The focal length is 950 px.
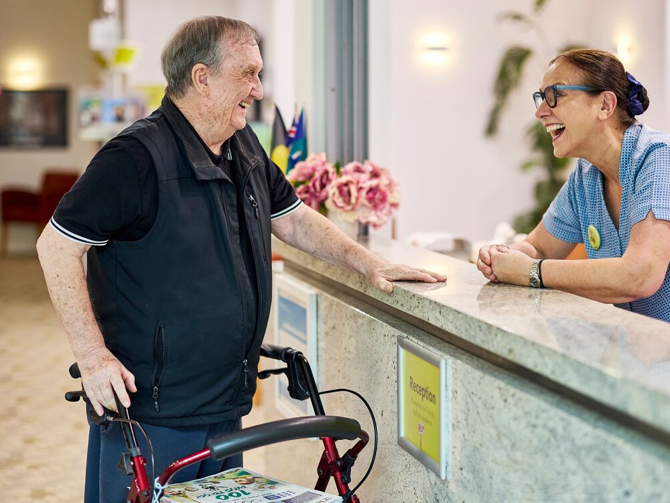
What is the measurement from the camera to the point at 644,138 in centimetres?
212

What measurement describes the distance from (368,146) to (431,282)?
1690 millimetres

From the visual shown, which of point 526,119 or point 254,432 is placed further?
point 526,119

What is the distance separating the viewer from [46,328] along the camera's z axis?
26.6 ft

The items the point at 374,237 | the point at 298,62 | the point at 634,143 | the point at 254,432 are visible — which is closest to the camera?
the point at 254,432

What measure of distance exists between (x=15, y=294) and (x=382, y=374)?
8288 millimetres

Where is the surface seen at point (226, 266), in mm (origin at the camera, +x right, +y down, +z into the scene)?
(-246, 34, 2154)

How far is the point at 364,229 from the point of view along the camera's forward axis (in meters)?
3.58

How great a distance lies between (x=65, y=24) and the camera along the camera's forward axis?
1394 centimetres

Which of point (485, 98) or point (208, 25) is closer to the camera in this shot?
point (208, 25)

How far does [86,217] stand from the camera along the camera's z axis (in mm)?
1981

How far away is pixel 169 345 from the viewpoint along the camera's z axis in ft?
6.96

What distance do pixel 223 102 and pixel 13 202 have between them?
12.1 m

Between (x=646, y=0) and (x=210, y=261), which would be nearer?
(x=210, y=261)

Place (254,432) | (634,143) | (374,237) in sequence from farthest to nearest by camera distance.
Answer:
(374,237) > (634,143) > (254,432)

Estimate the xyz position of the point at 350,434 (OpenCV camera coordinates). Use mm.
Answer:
(33, 385, 1996)

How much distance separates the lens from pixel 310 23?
3993 millimetres

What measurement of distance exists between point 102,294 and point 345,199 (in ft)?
4.60

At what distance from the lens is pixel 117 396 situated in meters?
2.02

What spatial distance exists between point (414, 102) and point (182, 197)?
778 cm

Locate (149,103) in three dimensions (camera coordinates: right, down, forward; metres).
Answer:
(-1.69, -1.35, 8.71)

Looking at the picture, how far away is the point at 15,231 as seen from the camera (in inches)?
551

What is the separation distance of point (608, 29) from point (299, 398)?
8.57 m
